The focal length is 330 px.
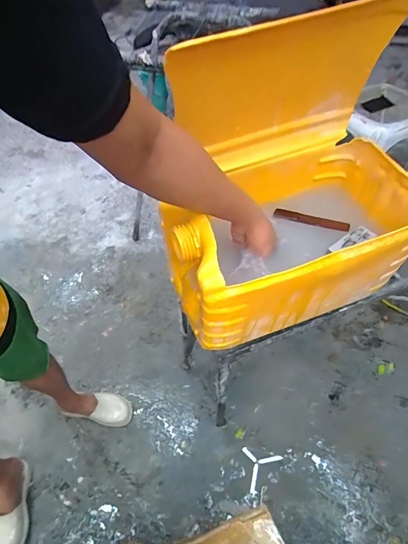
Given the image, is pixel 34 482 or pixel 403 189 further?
pixel 34 482

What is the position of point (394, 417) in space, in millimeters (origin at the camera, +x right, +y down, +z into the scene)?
(643, 497, 1140)

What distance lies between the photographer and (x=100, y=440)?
42.04 inches

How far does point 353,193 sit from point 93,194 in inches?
60.12

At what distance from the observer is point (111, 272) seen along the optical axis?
153.7 cm

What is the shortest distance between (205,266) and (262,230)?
143 millimetres

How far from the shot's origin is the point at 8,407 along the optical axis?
1143 mm

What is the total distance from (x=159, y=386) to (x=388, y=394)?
0.810 metres

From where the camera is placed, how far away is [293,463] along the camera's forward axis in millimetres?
1041

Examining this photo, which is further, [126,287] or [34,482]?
[126,287]

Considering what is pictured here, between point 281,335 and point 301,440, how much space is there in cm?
59.6

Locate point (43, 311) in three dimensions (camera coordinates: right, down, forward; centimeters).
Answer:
(-70.9, 17.6, 141.8)

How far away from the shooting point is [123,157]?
14.46 inches

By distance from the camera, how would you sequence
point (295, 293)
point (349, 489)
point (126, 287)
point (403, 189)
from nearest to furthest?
point (295, 293) < point (403, 189) < point (349, 489) < point (126, 287)

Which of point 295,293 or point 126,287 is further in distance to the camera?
point 126,287

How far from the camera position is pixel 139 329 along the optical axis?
1.340 metres

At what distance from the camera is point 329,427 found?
3.662 feet

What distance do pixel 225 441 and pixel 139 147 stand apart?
1019 mm

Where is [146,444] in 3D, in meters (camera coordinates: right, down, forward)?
(-0.194, 0.583, 1.065)

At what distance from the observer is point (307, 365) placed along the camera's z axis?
47.99 inches

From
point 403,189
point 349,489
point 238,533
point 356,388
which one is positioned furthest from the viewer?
point 356,388

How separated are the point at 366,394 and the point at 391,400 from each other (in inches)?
3.10

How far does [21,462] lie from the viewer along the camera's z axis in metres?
0.971
